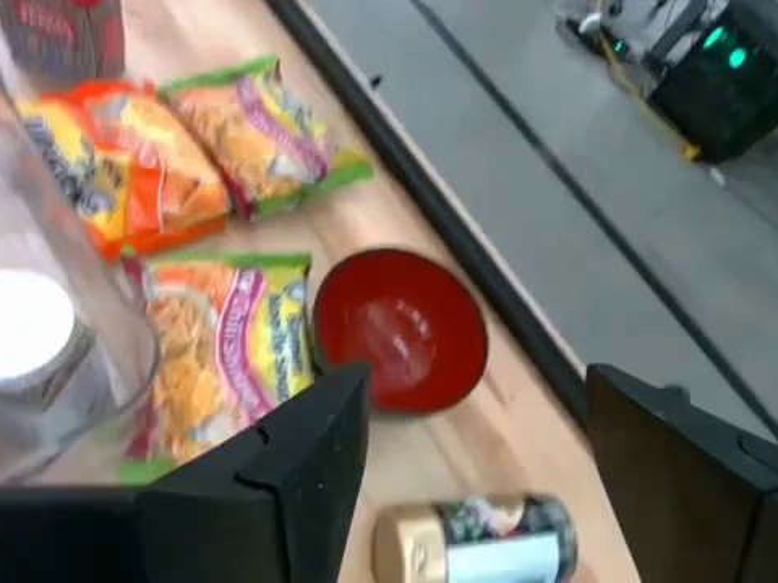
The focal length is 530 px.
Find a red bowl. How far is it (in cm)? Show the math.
Position in the image: (396, 314)
Edge pixels: (333, 270), (471, 390)
Size in the image = √((471 - 333)² + (390 - 270)²) = 183 px
True size ≈ 11.3 cm
Distance = focal length · true size / size in the image = 530 · 11.3 / 183 = 32.7 cm
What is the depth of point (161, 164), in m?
0.34
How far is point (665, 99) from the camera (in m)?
2.58
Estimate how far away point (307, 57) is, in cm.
51.0
